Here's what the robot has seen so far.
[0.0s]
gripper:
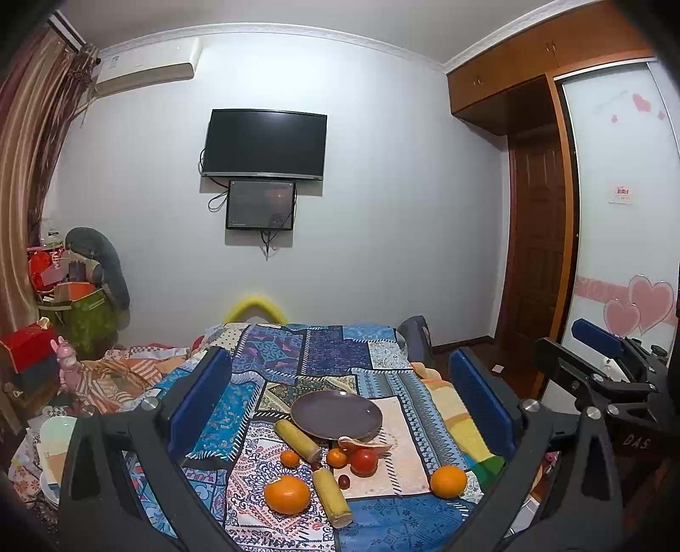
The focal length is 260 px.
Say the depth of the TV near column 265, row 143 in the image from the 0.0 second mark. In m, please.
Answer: 1.35 meters.
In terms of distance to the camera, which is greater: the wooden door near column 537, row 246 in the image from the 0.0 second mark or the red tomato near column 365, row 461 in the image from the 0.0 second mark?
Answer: The wooden door.
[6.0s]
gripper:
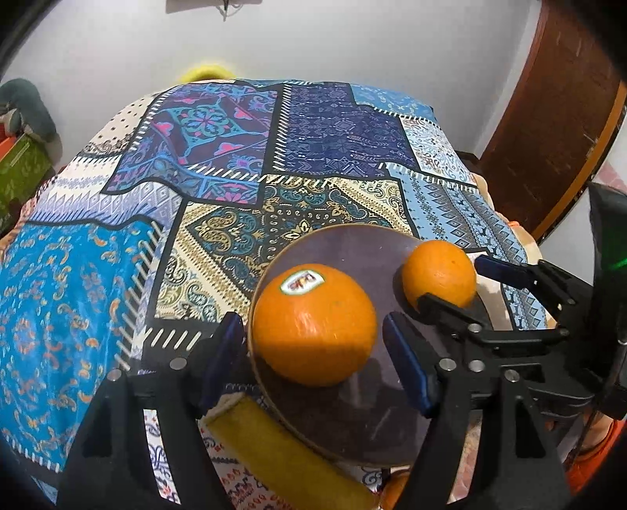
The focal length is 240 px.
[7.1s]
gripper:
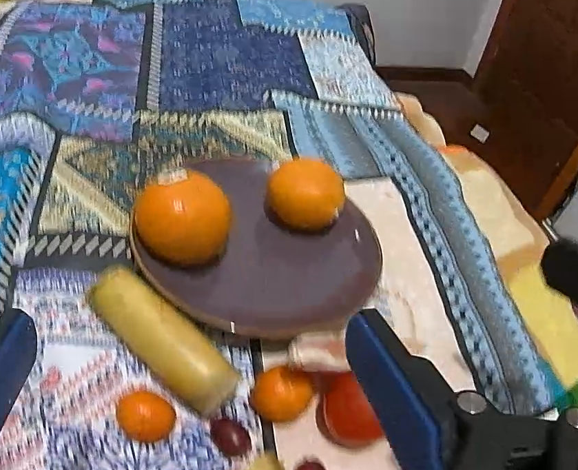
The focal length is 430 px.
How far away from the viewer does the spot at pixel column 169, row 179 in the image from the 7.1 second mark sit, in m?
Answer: 0.27 meters.
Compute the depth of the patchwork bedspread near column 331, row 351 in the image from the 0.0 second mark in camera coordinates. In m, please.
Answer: 0.80 meters.
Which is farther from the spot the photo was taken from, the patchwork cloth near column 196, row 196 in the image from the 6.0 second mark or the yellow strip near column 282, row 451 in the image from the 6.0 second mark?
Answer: The patchwork cloth.
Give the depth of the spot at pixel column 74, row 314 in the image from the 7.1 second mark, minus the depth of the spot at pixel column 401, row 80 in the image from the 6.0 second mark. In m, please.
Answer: -0.80 meters.
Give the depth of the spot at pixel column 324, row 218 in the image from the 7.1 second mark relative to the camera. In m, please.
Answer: 0.34 meters.
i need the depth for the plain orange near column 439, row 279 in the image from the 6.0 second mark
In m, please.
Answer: 0.15 meters.
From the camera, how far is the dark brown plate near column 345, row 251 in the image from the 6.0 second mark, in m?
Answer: 0.20 meters.
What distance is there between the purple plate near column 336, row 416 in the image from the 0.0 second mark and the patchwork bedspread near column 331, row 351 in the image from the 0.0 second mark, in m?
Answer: 0.30 meters.
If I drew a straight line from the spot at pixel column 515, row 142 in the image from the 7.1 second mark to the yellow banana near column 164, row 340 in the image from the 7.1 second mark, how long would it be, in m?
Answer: 2.12 meters.
